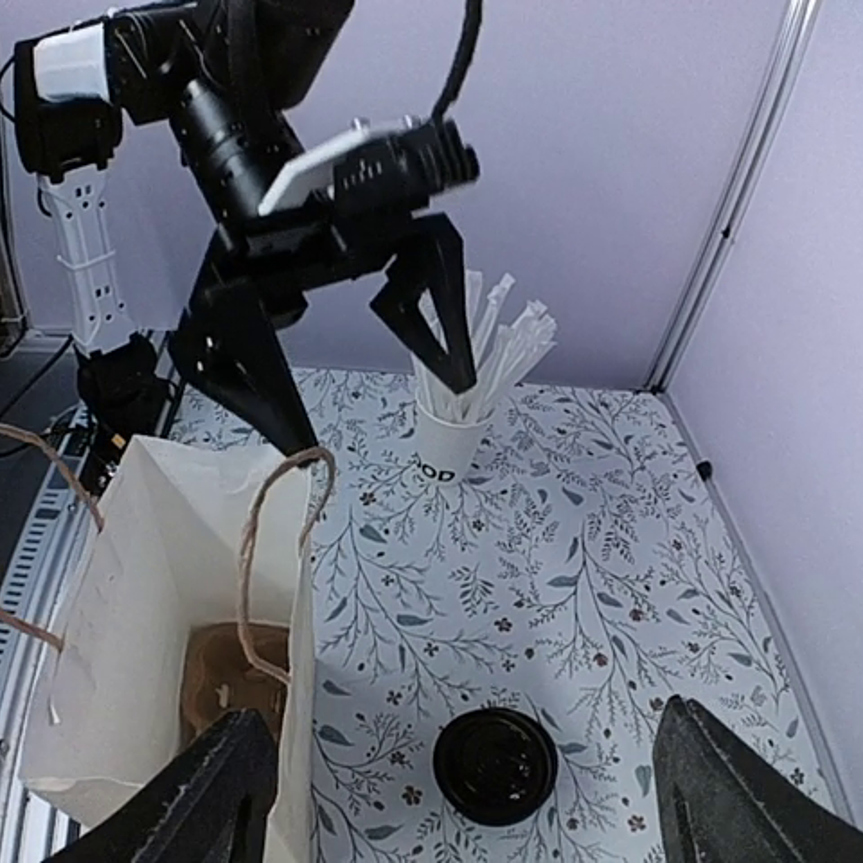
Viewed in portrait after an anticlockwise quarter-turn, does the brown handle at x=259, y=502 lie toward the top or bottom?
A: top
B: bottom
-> B
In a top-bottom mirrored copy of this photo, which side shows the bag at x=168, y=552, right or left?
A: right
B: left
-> B
